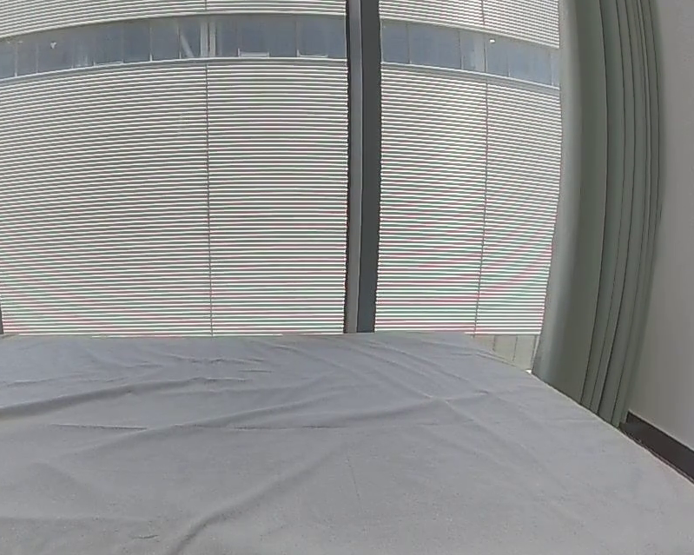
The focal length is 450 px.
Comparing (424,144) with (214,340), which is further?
(424,144)

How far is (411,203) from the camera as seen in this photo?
5.143ft

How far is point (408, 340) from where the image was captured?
56.69 inches

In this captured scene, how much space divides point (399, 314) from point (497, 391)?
1.970ft

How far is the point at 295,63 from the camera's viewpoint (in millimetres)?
1506

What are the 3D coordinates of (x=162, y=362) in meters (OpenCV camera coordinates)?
(-0.480, 0.219, 1.096)

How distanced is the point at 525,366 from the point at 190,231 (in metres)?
1.354

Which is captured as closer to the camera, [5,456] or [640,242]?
[5,456]

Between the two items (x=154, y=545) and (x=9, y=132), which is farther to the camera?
(x=9, y=132)

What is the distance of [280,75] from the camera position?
1.497 metres

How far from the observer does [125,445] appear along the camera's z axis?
651 millimetres

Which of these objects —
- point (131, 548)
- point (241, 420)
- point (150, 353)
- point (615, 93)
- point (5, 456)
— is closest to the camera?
point (131, 548)

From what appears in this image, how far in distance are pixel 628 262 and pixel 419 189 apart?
0.843m

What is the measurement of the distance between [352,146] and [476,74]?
1.732ft

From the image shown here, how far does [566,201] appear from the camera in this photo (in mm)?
1574

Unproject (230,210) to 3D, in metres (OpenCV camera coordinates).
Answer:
(-0.389, -0.234, 1.501)

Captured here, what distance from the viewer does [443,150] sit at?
1.575 m

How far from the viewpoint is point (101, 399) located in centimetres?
81.3

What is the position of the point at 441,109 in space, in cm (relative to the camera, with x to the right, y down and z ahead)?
(33.8, -57.7, 155.8)

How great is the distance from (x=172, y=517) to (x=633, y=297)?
5.792 ft

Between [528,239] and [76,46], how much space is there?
5.702 feet

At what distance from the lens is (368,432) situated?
0.791 metres

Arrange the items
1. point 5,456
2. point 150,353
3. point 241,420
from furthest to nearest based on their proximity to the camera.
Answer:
point 150,353
point 241,420
point 5,456
